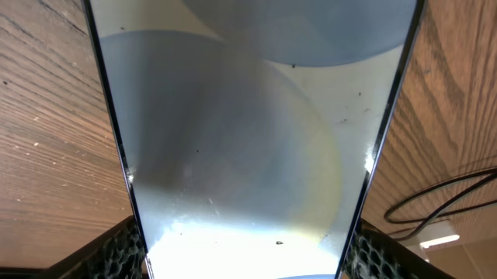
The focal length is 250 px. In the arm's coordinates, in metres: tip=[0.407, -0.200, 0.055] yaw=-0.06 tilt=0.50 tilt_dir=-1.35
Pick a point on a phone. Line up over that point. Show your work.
Phone: at (251, 84)
Where the gripper would land: (246, 229)
Offset right in the picture ~ 0.005 m
Offset up in the picture ~ 0.051 m
Picture right, in the arm's axes = (cos(yaw), sin(yaw)) = (cos(-0.06), sin(-0.06)) = (0.998, -0.060)
Picture up, in the arm's axes = (-sin(yaw), cos(yaw)) = (0.060, 0.998)
Move = offset right * picture right + offset up * picture up = 0.005 * (0.998, -0.060) + 0.051 * (0.060, 0.998) = (0.008, 0.051) m
Goal = tip + move = (0.407, -0.200) + (0.008, 0.051) = (0.415, -0.149) m
Distance to move = sqrt(0.008**2 + 0.051**2) = 0.052 m
Lined up before the move (within 0.02 m)? 0.052 >= 0.02, so no
